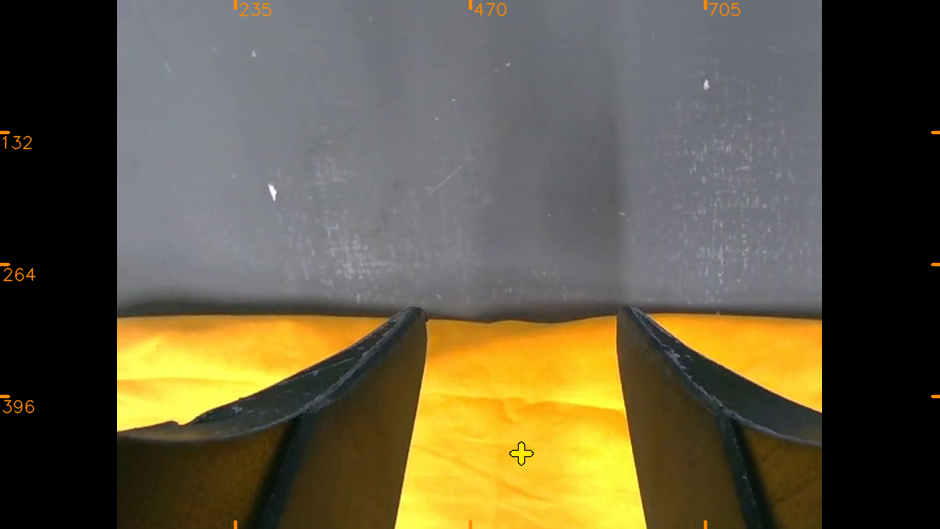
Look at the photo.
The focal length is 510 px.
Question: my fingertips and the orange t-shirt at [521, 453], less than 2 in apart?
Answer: no

